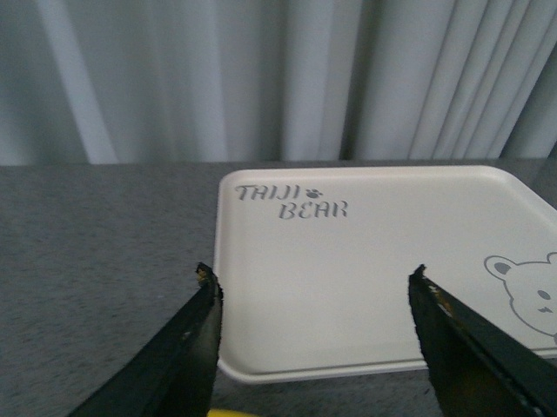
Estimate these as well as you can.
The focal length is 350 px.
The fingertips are 6.1 inches off the tabletop.
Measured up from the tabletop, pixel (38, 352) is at 0.0 inches.
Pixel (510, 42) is 6.7 inches above the tabletop.
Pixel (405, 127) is 2.5 inches above the tabletop.
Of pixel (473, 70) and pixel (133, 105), pixel (473, 70) is higher.
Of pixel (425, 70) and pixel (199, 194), pixel (425, 70) is higher.
